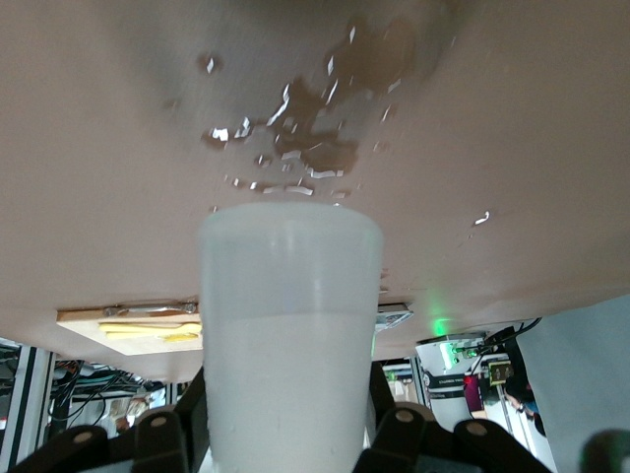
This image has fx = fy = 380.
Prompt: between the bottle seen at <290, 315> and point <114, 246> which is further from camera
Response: point <114, 246>

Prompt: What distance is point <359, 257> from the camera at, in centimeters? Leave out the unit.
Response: 12.5

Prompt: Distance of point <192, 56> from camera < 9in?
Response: Yes

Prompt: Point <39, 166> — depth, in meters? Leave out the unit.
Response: 0.225

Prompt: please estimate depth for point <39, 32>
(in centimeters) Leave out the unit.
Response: 14.9

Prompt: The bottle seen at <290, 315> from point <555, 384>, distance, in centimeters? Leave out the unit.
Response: 217.3

